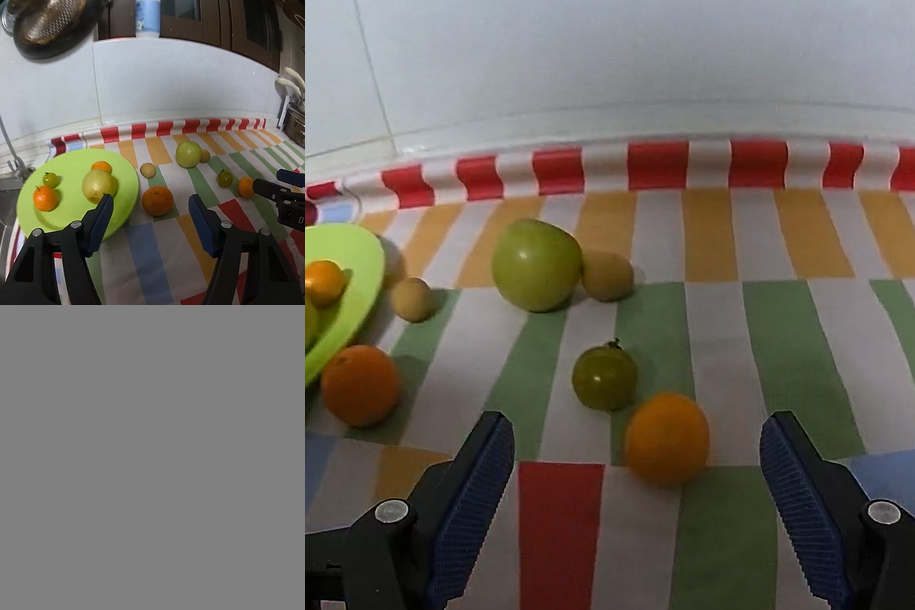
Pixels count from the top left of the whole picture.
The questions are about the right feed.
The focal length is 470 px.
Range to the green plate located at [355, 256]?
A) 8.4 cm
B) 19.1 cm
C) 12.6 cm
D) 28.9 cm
D) 28.9 cm
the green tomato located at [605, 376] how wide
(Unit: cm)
2.8 cm
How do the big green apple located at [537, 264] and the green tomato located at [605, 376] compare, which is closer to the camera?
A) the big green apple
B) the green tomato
B) the green tomato
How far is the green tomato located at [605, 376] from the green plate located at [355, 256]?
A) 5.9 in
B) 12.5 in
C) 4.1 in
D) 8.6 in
D) 8.6 in
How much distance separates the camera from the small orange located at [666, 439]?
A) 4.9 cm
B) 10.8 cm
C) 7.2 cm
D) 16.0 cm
D) 16.0 cm
